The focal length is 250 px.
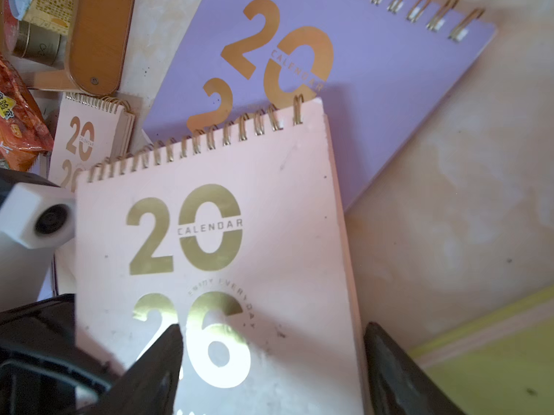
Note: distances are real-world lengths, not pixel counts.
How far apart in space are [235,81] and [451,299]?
13.9 centimetres

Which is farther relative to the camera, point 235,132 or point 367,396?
point 235,132

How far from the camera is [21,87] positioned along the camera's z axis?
0.295 meters

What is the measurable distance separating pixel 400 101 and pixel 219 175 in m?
0.078

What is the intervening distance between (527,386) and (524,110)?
0.083 metres

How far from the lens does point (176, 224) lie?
0.372 feet

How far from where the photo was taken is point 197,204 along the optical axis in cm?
11.1

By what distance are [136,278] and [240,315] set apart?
0.188ft

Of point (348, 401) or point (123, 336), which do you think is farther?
point (123, 336)

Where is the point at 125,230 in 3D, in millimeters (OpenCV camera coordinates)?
(-77, 10, 122)

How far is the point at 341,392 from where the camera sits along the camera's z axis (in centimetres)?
8.6

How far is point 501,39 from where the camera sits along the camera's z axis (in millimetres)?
88

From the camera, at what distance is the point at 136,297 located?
11.8 centimetres

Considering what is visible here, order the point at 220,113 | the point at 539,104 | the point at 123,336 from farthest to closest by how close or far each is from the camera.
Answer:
1. the point at 220,113
2. the point at 123,336
3. the point at 539,104

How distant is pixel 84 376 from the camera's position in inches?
4.44

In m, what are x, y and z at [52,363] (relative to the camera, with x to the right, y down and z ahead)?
(-0.104, 0.067, 0.114)

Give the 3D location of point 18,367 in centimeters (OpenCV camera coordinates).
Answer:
(-11.6, 6.6, 10.9)

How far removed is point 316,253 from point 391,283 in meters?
0.037

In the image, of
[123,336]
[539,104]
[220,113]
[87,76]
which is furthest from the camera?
[87,76]

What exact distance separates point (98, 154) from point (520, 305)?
291mm

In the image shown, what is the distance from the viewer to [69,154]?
0.258 meters

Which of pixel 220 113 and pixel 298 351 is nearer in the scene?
pixel 298 351

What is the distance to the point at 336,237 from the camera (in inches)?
3.52
